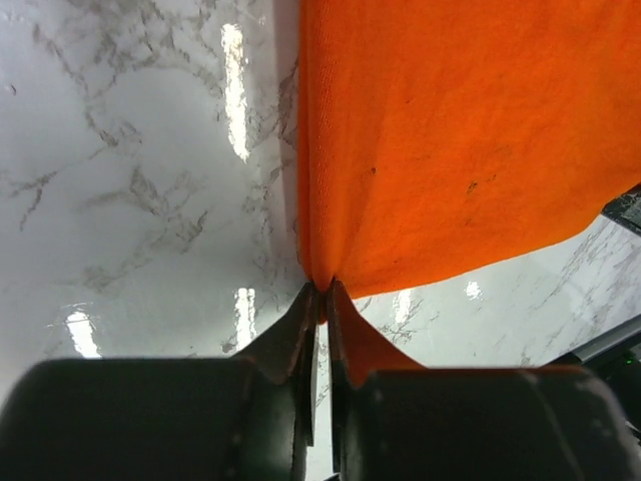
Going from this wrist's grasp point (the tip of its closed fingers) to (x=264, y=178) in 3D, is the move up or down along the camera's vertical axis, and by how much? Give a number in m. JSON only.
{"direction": "up", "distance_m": 0.037}

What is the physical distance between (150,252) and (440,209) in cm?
10.6

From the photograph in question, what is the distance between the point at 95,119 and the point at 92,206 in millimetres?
22

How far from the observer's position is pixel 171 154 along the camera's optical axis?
0.326 feet

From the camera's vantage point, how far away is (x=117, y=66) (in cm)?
8.4

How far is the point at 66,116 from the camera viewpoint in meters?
0.084

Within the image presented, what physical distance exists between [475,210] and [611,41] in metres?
0.078

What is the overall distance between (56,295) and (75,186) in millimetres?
33

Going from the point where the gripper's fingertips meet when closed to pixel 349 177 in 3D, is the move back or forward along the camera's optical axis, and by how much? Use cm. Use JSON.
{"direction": "back", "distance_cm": 2.3}

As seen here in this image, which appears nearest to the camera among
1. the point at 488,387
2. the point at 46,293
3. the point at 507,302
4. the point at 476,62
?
the point at 488,387

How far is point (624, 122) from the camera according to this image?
175 millimetres

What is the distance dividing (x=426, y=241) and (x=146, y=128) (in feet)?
0.366

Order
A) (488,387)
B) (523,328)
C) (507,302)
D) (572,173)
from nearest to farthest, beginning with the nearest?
(488,387)
(572,173)
(507,302)
(523,328)

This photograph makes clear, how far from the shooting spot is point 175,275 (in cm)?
11.9

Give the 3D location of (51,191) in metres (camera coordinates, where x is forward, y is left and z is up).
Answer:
(0.091, 0.064, 0.012)

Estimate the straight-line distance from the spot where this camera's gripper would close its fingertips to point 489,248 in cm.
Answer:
8.9

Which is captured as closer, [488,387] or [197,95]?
[488,387]

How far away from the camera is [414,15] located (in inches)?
4.19

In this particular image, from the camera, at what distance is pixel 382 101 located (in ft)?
0.385

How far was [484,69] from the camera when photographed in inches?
5.03

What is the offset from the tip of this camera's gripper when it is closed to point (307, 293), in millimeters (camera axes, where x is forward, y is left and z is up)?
(-21, 4, 2)

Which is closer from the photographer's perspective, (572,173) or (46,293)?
(46,293)

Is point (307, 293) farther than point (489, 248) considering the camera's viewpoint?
No

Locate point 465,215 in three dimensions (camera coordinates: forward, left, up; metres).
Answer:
(0.165, -0.059, 0.011)

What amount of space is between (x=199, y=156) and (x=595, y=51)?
0.148 m

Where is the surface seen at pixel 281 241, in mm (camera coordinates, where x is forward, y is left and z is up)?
(132, 15, 0)

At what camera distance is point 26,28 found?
0.074 m
